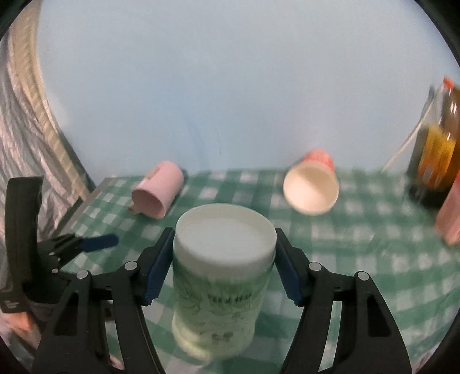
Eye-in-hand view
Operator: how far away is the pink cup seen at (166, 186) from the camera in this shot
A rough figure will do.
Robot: 30 cm.
